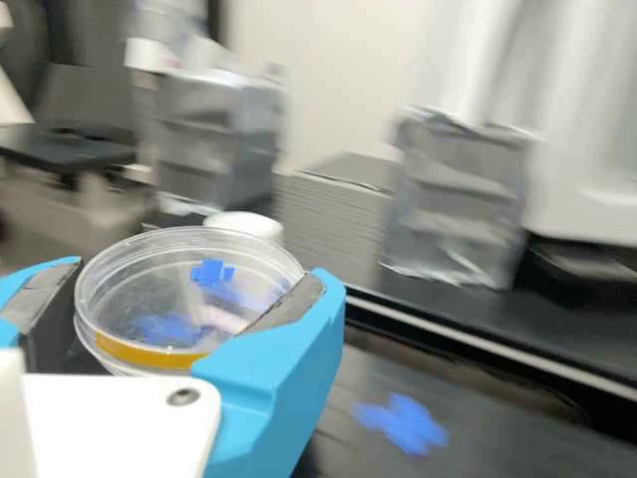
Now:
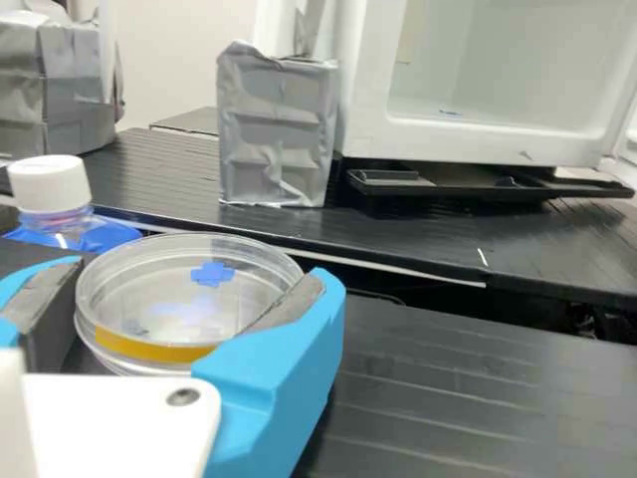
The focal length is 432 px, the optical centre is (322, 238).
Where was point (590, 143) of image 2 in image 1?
out of view
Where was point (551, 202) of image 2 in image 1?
out of view
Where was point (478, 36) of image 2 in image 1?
out of view
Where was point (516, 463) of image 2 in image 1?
out of view
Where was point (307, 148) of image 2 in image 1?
[489, 222]
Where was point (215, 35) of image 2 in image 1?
[354, 83]
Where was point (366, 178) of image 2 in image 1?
[559, 261]
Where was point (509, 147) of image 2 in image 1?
out of view
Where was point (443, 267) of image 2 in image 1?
out of view
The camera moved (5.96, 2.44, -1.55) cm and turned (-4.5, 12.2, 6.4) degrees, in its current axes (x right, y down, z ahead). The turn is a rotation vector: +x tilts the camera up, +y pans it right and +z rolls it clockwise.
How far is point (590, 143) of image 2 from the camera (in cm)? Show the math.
Match in image 1: out of view, so can't triangulate
Estimated depth ≈ 45.6 cm
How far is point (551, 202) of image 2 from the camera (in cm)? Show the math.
Match in image 1: out of view, so can't triangulate
Estimated depth ≈ 44.5 cm
